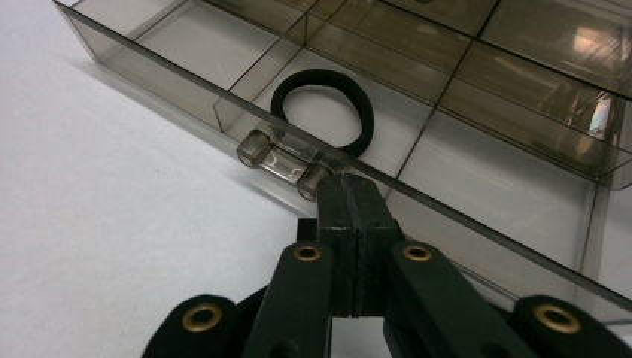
What's the 3D distance the spot at [88, 114] to the spot at [164, 242]? Roughly is fine.
Roughly 7 cm.
If I drew a straight line from the spot at [267, 58] to the spot at [160, 228], how long would it be? Roughly is fine.
Roughly 10 cm.
How distant is the spot at [362, 184] from the spot at [51, 164]? Roughly is fine.
Roughly 12 cm.
How much distance separates the camera from the spot at [38, 166]? Roughly is fine.
Roughly 12 cm.
